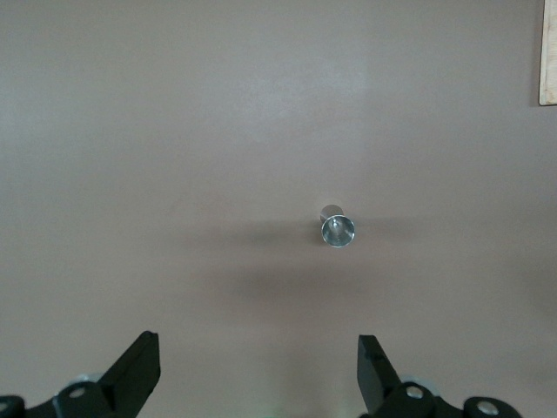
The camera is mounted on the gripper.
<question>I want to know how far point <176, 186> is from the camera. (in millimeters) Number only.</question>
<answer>598</answer>
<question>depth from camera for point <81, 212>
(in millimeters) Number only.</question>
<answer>615</answer>
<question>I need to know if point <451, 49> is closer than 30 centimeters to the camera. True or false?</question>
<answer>False.</answer>
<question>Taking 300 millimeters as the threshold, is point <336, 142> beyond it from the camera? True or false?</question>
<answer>True.</answer>
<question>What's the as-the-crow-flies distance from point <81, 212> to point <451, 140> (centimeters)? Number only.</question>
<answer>66.6</answer>
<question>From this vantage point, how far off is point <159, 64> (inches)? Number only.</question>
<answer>22.1</answer>
